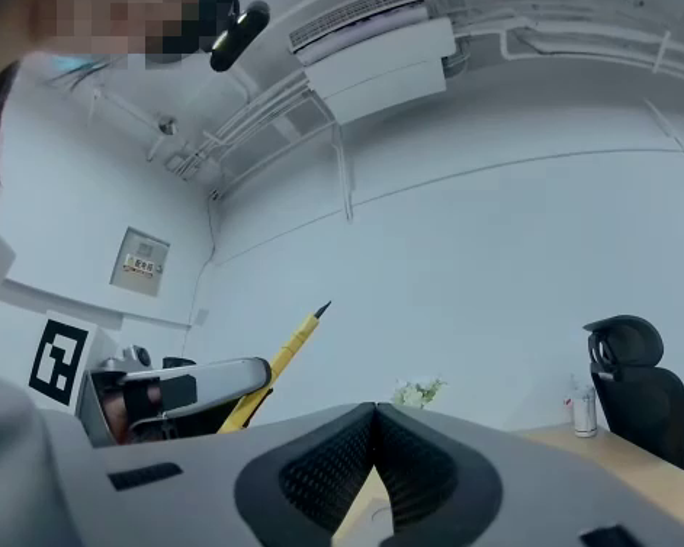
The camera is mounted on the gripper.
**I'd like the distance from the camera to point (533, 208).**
84.2 cm.

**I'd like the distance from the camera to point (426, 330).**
94.6 cm.

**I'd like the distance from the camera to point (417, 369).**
90.5 cm.

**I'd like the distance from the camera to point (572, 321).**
60.1 cm.

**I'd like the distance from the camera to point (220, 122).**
177.2 cm.

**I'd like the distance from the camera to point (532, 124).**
97.4 cm.

